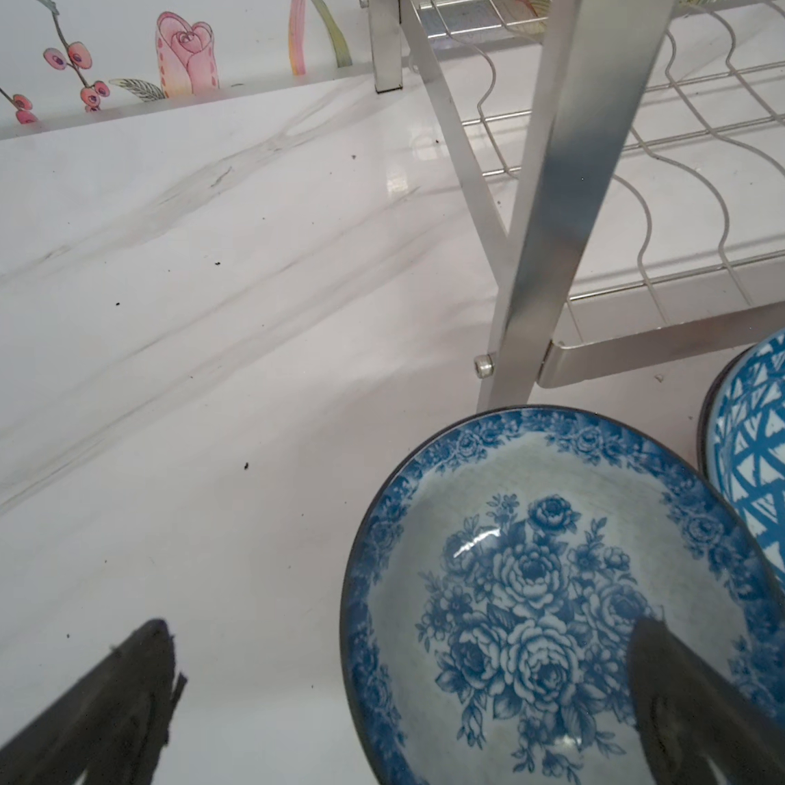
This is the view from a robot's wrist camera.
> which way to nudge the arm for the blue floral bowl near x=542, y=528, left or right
Right.
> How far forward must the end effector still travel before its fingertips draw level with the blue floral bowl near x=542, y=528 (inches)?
3.0 inches.
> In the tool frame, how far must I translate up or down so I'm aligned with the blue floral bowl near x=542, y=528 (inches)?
Down: 1.6 inches.
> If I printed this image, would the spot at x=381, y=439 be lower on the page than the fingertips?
No.
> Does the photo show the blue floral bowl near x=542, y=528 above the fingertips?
Yes.
